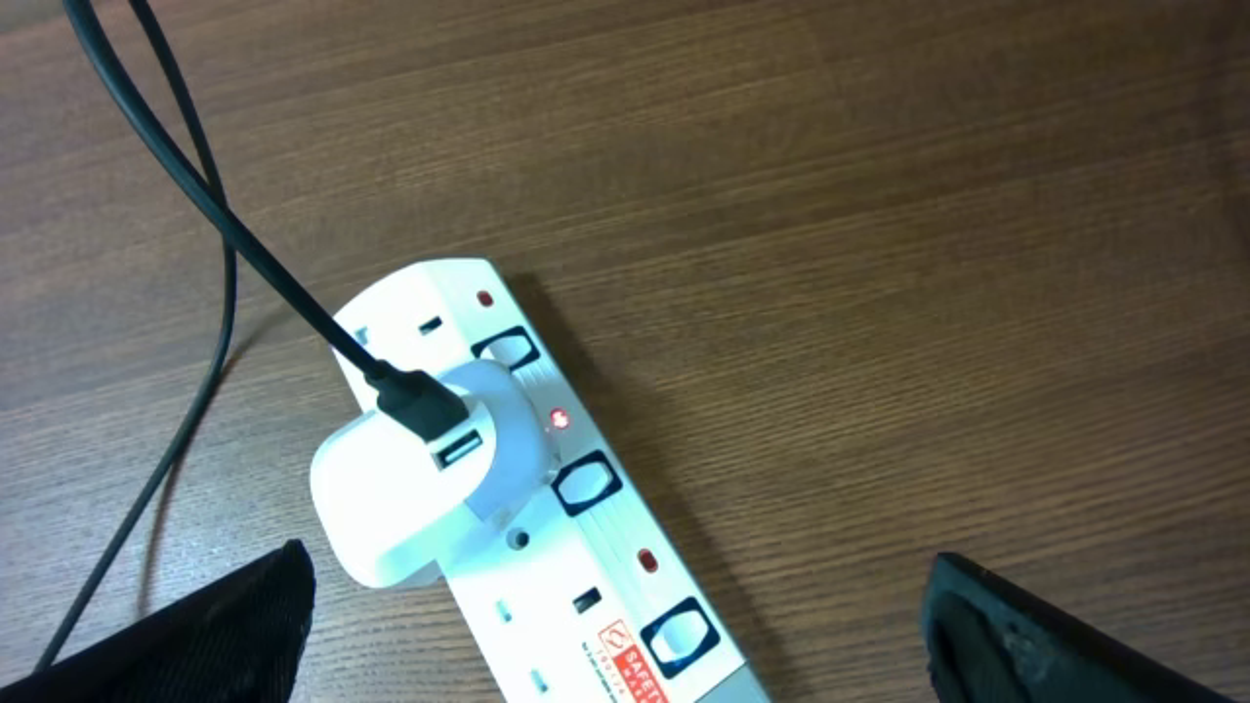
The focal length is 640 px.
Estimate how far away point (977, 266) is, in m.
0.236
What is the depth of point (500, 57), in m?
0.299
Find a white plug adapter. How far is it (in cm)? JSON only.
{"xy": [415, 498], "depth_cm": 17.4}
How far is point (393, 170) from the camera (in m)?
0.284
